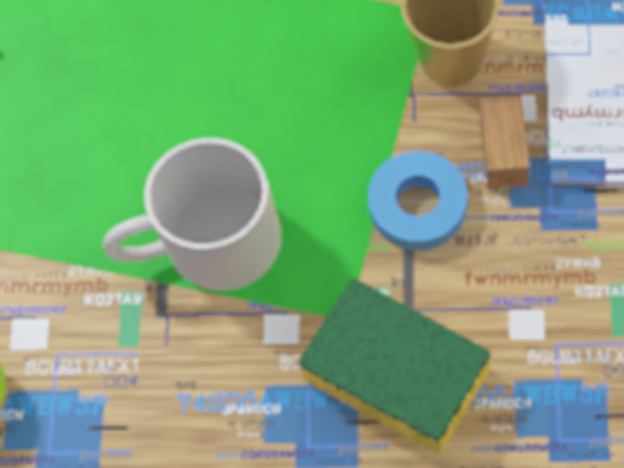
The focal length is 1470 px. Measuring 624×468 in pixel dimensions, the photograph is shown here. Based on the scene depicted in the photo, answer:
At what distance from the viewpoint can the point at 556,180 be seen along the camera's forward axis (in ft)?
3.46

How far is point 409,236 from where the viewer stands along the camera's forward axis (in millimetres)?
1040

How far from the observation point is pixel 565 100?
42.45 inches

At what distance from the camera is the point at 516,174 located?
1.05 m

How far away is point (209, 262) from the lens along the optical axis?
39.69 inches

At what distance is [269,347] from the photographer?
1.04 metres

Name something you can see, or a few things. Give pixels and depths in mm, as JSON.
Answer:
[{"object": "block", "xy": [505, 140], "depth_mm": 1046}, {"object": "sponge", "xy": [396, 364], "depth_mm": 982}]

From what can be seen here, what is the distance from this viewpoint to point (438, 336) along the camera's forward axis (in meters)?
0.99
